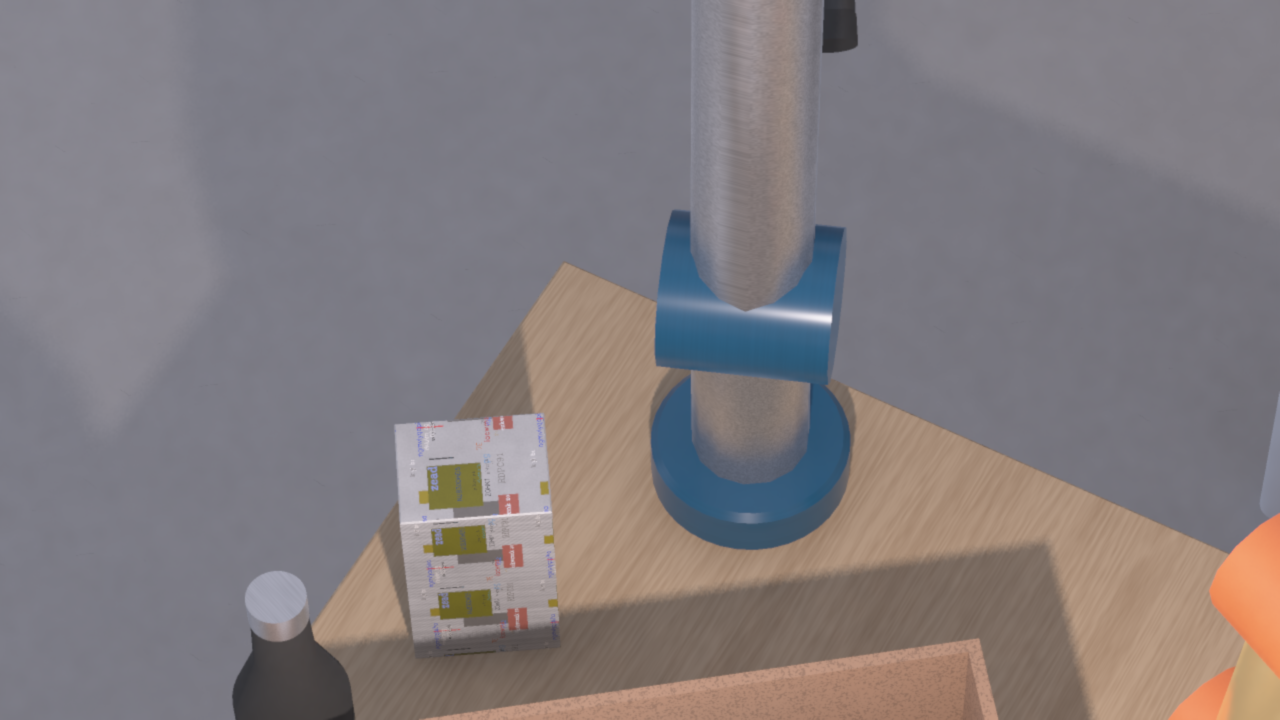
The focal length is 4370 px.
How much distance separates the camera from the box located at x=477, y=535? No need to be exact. Looks like 2.3 metres.
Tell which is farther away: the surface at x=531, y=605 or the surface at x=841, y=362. The surface at x=841, y=362 is farther.
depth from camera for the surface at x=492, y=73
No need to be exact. 3.5 metres.
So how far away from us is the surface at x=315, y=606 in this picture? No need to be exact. Maybe 3.2 metres.
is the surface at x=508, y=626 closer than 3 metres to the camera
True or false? True.
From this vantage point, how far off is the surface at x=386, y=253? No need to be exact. Maybe 3.4 metres.
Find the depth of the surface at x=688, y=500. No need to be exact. Its depth is about 2.4 metres.
